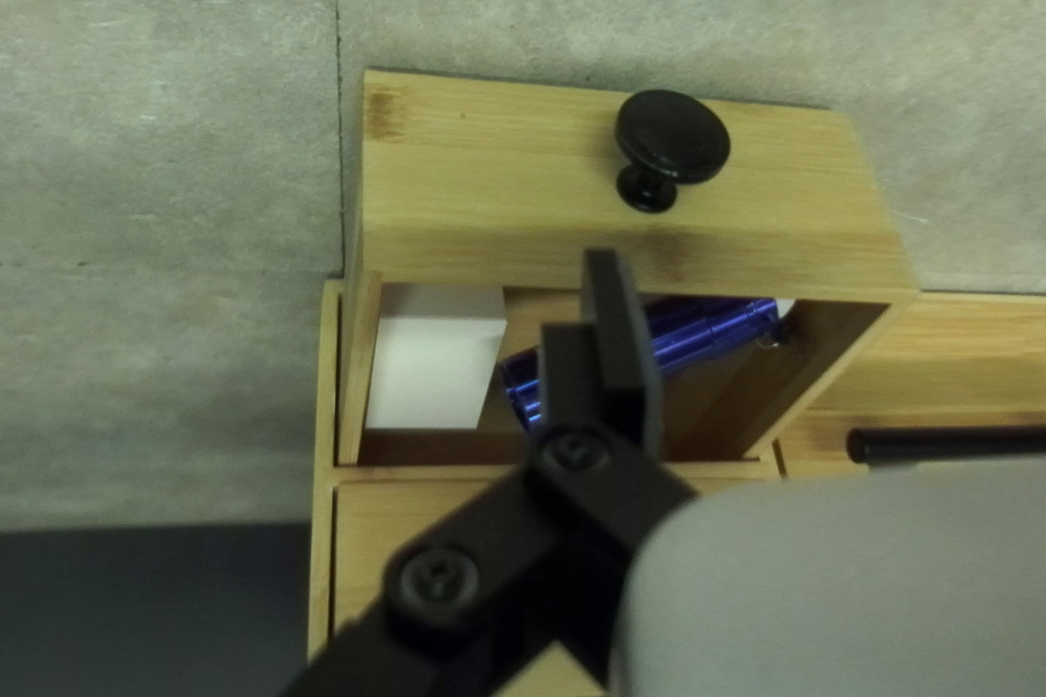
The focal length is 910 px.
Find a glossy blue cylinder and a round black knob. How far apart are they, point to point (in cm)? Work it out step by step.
Glossy blue cylinder: at (705, 325), depth ≈ 27.9 cm
Round black knob: at (671, 130), depth ≈ 23.4 cm
Difference in the image plane ≈ 5.7 cm
Depth difference = 27.9 - 23.4 = 4.5 cm
Straight-line distance = sqrt(difference in the image plane^2 + depth difference^2) = sqrt(5.7^2 + 4.5^2) = 7.3 cm
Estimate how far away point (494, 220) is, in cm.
23.6
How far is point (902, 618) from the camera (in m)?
0.068
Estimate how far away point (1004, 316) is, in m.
0.397
